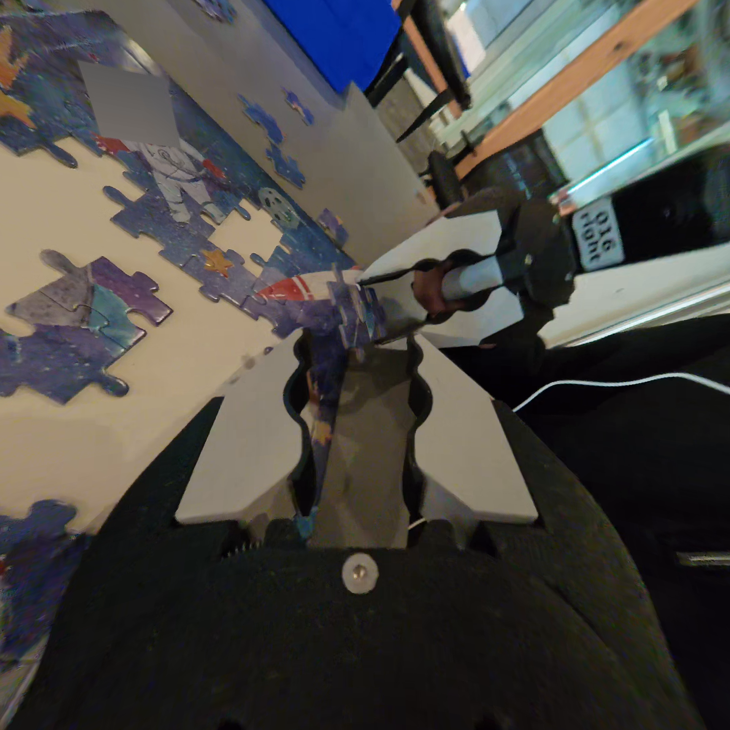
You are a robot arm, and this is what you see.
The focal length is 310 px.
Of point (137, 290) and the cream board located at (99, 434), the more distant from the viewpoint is point (137, 290).
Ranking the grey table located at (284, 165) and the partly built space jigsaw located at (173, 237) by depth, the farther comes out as the grey table.
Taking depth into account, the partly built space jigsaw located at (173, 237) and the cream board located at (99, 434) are 4 in apart.
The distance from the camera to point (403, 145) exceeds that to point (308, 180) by 119 in.
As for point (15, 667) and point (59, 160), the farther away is point (59, 160).
